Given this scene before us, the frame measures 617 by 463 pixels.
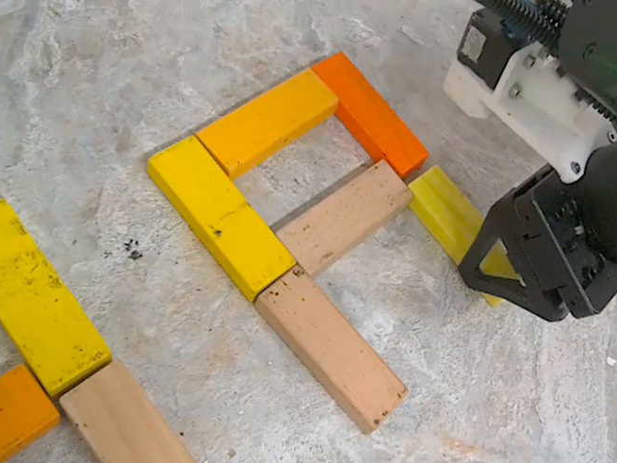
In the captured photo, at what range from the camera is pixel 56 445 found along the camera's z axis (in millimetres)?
299

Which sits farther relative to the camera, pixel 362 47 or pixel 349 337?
pixel 362 47

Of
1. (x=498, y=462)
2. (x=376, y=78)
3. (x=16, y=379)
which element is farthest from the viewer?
(x=376, y=78)

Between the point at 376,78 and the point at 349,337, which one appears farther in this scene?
the point at 376,78

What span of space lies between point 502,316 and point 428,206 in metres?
0.079

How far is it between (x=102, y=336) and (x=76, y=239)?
0.162ft

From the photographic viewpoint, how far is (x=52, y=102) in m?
0.373

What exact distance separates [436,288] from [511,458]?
4.01 inches

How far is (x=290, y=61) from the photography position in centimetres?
42.8

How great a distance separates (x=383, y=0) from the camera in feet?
1.559

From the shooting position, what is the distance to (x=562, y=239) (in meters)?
0.290

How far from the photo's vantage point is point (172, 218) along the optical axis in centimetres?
35.9

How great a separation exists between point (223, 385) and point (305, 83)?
0.181 m

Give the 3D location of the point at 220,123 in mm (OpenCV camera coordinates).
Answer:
(-46, -57, 377)

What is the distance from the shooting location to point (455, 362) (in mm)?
358

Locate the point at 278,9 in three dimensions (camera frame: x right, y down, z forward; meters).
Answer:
(-0.017, -0.141, 0.445)

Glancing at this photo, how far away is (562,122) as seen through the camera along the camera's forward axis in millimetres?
289

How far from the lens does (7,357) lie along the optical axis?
31.1 cm

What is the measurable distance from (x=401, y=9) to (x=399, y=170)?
0.148 meters

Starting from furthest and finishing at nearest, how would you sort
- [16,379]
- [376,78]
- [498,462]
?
[376,78], [498,462], [16,379]

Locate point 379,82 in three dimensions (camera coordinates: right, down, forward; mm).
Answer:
(52, -96, 439)

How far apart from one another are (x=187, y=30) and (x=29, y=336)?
20.1cm
